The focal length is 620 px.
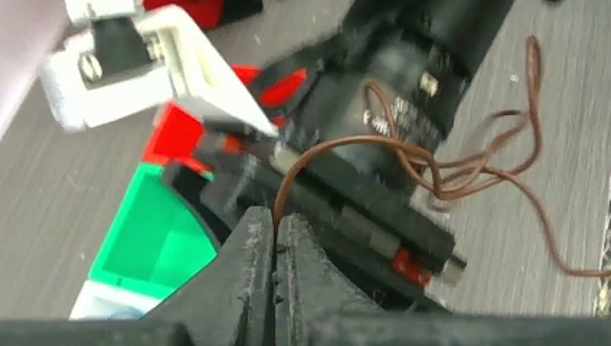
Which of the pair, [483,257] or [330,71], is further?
[483,257]

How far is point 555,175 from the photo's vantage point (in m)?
0.557

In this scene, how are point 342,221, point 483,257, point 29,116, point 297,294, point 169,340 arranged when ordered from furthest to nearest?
point 29,116
point 483,257
point 342,221
point 297,294
point 169,340

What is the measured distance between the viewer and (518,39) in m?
0.635

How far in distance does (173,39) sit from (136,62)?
0.049ft

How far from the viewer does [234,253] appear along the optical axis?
0.111m

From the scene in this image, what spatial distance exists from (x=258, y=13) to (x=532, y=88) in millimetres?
338

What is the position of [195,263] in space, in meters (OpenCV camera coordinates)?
(-0.110, 0.089, 0.617)

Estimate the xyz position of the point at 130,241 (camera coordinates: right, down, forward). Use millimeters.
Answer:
(-165, 64, 583)

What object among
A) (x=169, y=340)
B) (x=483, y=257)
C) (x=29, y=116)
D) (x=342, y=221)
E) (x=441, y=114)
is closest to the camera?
(x=169, y=340)

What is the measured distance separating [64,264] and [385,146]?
548 mm

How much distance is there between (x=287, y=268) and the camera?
4.10 inches

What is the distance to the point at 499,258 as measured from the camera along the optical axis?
537mm

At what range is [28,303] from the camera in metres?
0.655

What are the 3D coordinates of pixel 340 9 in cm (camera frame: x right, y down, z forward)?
(4.1, -19.1, 72.2)

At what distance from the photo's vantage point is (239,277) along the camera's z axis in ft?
0.325

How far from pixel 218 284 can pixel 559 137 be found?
21.17 inches

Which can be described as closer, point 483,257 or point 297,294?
point 297,294

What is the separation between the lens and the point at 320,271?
102 mm

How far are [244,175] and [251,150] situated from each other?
23 mm

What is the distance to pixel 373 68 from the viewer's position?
217 mm

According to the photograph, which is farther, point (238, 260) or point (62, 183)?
point (62, 183)

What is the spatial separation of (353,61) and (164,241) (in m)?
0.457
